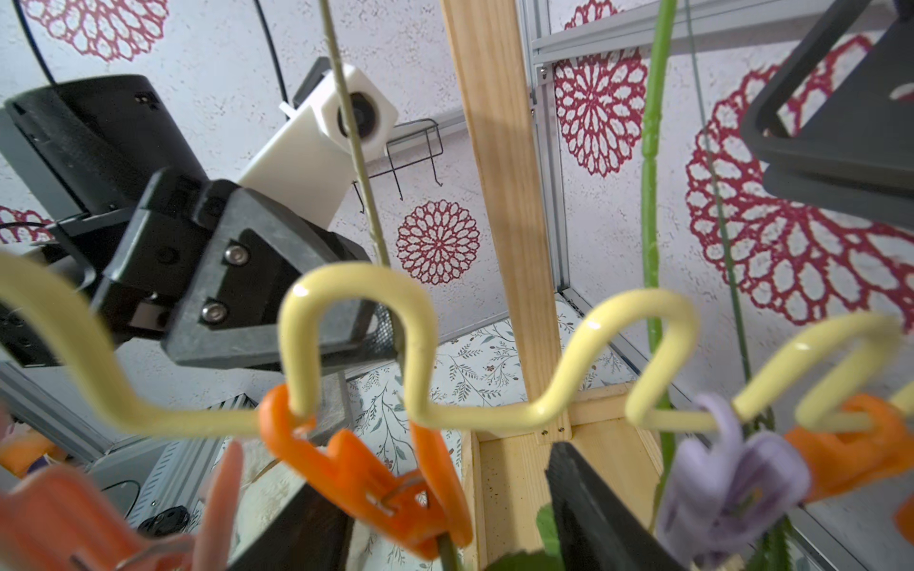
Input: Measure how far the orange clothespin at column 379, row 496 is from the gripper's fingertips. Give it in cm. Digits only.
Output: 2.8
